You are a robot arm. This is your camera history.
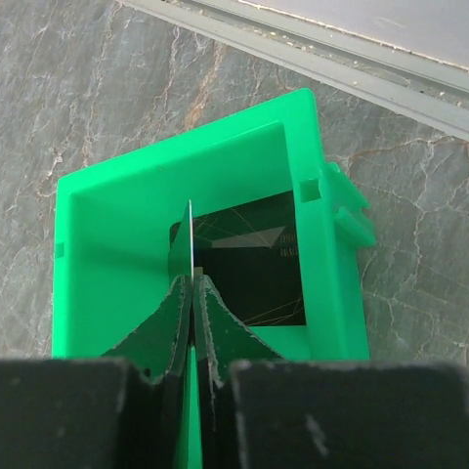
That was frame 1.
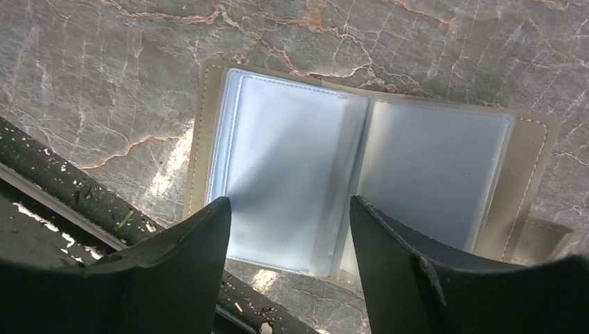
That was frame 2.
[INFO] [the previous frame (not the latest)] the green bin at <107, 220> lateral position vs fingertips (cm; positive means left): 4.0
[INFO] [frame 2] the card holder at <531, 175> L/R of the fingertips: right
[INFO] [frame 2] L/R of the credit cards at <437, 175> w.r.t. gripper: right
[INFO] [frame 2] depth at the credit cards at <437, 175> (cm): 13.0
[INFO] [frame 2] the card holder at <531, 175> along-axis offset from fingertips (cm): 1.5
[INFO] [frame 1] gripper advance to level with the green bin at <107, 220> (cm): 4.9
